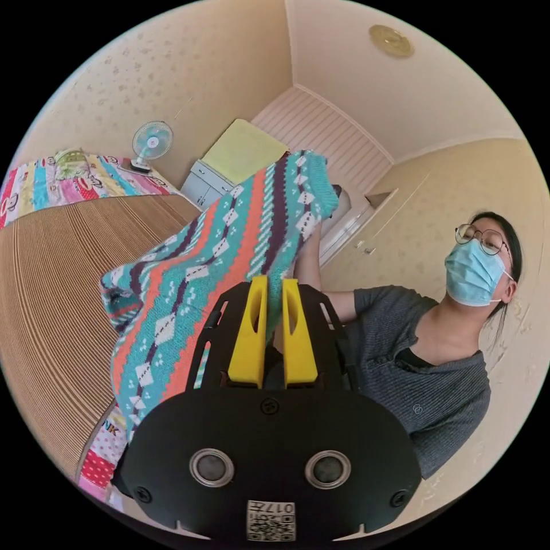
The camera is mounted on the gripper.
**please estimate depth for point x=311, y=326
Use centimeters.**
Approx. 8.3 cm

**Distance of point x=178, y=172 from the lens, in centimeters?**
Approx. 172.8 cm

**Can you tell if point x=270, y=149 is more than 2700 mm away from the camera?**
Nope

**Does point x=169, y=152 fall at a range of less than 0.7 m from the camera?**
Nope

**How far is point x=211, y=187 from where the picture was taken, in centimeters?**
Approx. 206.0 cm

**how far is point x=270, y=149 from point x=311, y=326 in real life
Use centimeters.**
Approx. 265.2 cm

